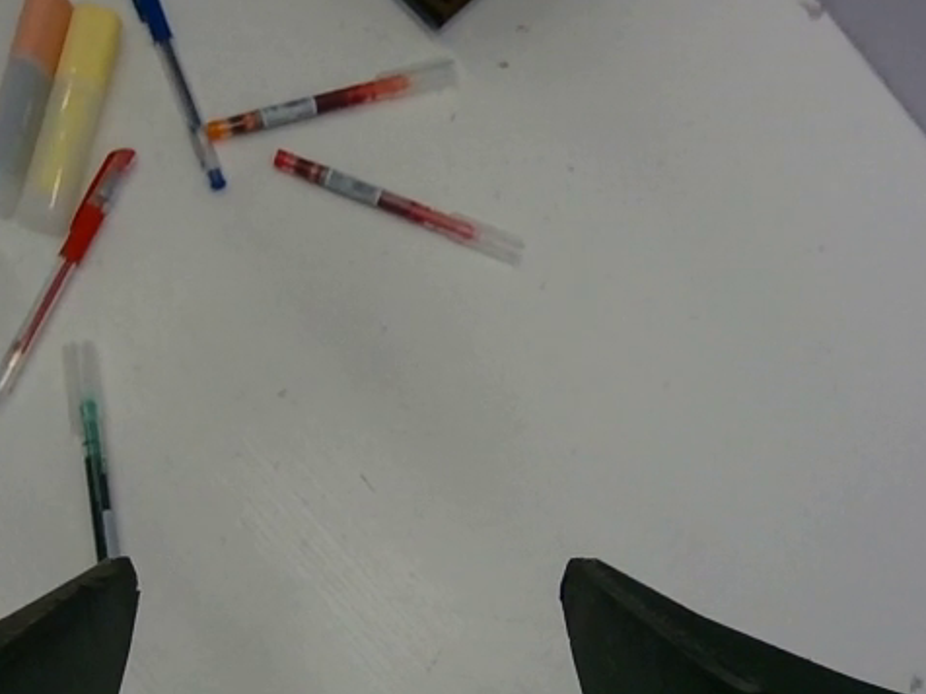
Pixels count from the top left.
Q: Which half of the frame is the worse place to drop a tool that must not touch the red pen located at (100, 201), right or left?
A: left
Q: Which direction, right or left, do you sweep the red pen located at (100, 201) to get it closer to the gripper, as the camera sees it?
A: right
